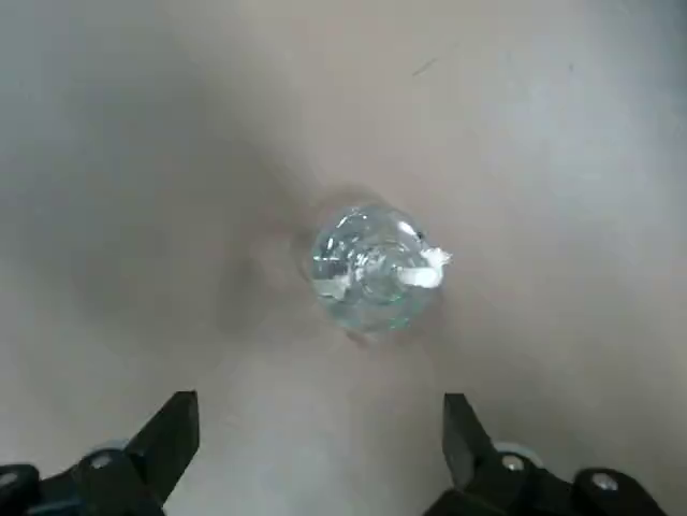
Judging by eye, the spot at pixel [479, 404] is 13 inches from the camera.
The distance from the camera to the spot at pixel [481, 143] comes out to 13 inches.
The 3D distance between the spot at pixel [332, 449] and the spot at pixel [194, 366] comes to 5 inches.
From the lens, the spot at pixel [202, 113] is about 10 inches away.
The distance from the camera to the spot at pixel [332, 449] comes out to 12 inches.
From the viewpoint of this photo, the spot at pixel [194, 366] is 10 inches away.
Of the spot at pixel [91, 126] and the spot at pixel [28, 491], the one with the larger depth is the spot at pixel [91, 126].
